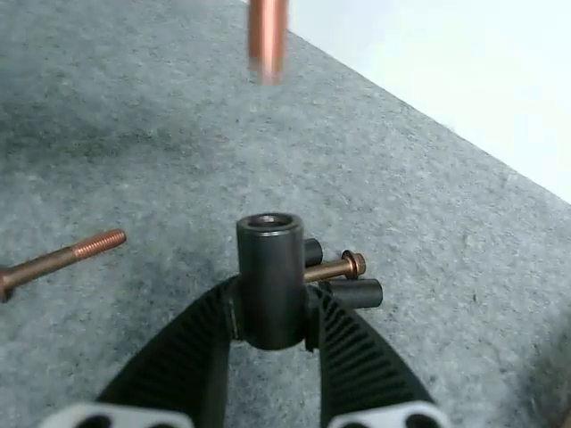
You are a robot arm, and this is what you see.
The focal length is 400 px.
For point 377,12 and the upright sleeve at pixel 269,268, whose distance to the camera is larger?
point 377,12
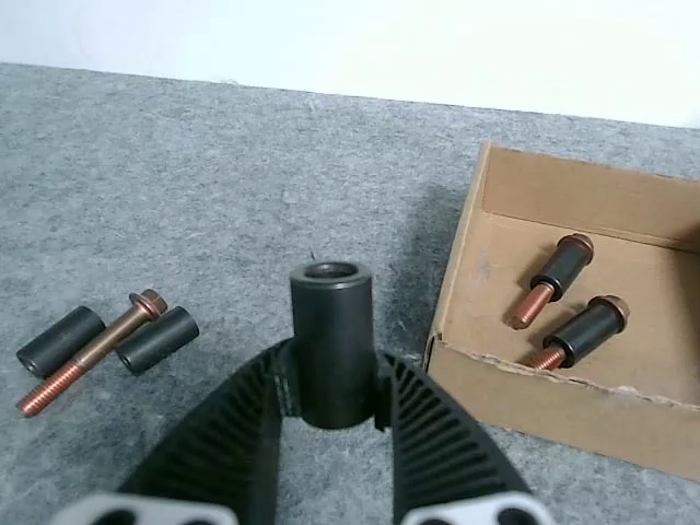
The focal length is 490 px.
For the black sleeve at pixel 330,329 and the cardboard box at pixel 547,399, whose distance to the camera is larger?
cardboard box
